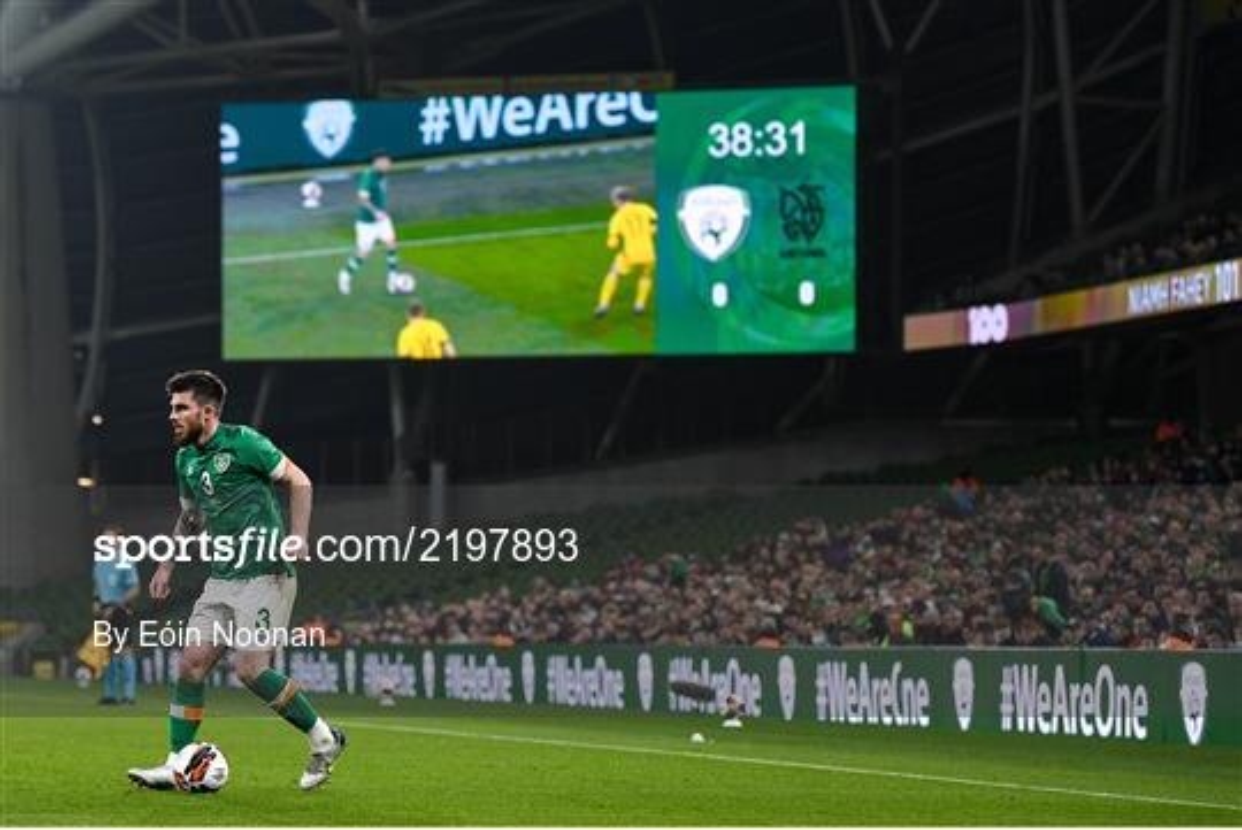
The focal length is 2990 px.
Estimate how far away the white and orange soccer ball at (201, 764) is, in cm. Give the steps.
Edges: (172, 767), (229, 767)
Real size ~ 31.1 cm
Size in the image = 229 - 172 = 57 px
Distance = focal length * real size / size in the image = 2990 * 31.1 / 57 = 1631.4 cm
